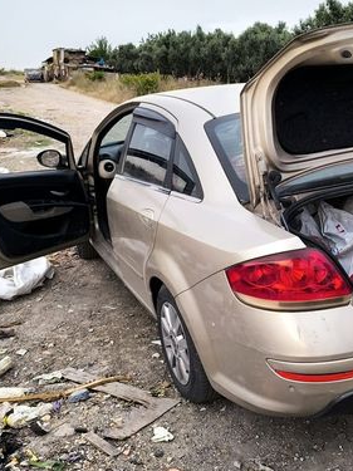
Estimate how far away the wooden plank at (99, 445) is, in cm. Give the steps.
Endpoints: (85, 433), (117, 455)
Real span ≈ 18.4 cm
Apparent span = √((117 − 85)² + (455 − 433)²) = 39 px
Focal length ≈ 540 px
Distance from the camera = focal length × real span ÷ apparent span = 540 × 18.4 ÷ 39 = 254.8 cm
